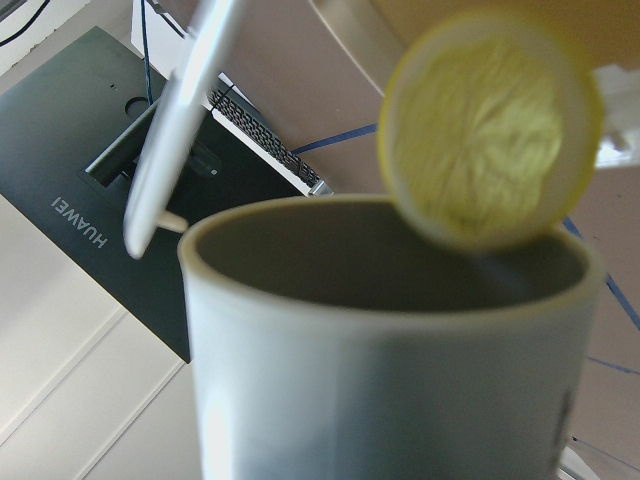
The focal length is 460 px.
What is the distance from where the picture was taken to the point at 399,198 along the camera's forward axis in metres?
0.14

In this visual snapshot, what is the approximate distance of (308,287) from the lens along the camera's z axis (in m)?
0.16

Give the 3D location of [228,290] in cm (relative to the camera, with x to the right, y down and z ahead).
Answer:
(-2.0, 1.1, 10.0)

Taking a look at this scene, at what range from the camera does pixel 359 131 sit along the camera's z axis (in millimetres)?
520

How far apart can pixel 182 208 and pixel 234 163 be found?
0.11 m

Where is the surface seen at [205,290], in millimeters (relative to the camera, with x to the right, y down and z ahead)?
(-26, 12, 104)

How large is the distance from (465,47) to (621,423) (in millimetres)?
780

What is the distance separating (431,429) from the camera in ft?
0.28

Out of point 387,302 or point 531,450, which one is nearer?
point 531,450

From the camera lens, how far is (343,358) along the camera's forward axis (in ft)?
0.28

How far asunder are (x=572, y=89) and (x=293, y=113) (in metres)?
0.51

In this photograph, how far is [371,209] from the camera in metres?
0.16

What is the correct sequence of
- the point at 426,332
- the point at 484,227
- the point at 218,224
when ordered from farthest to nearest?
the point at 218,224 > the point at 484,227 > the point at 426,332

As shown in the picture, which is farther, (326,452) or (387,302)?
(387,302)

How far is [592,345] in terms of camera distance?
55.6cm

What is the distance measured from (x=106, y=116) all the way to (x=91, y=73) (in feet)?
0.30

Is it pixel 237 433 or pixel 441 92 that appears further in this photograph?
pixel 441 92

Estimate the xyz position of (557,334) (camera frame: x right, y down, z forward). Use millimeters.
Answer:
(59, 24, 116)

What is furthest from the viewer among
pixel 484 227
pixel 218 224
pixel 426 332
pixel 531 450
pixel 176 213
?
pixel 176 213

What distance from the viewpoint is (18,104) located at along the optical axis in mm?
799

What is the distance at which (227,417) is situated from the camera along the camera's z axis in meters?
0.10

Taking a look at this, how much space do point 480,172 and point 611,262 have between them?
0.35m

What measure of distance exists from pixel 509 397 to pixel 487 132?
73 mm
